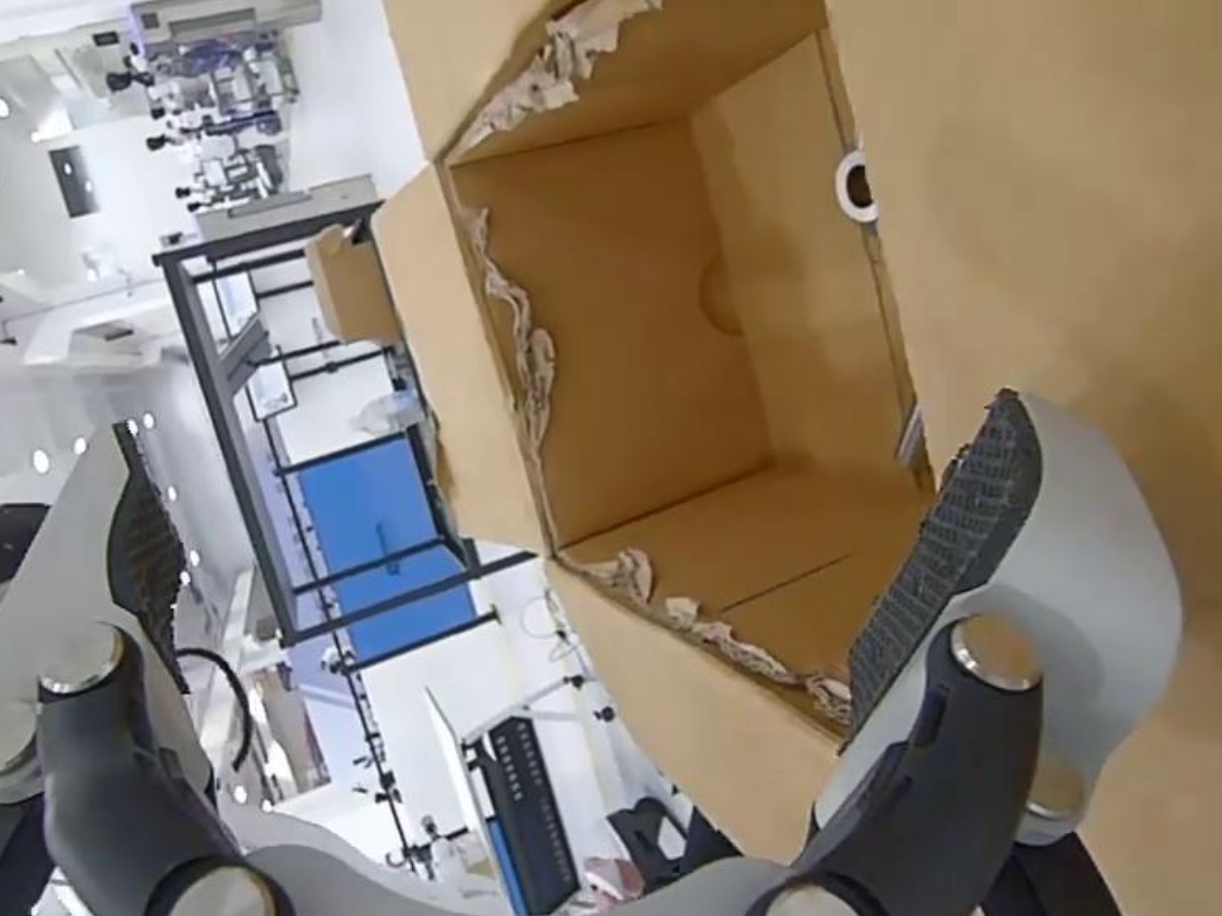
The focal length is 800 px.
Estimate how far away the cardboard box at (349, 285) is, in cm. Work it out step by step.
Actual span ≈ 23.1 cm
Endpoints: (332, 229), (367, 341)
Span in the image = √((367 − 332)² + (341 − 229)²) = 117 px
Depth = focal length × actual span ÷ span in the image = 800 × 23.1 ÷ 117 = 157.9 cm
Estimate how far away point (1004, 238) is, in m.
0.135
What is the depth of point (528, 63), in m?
0.309
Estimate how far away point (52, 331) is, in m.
5.870
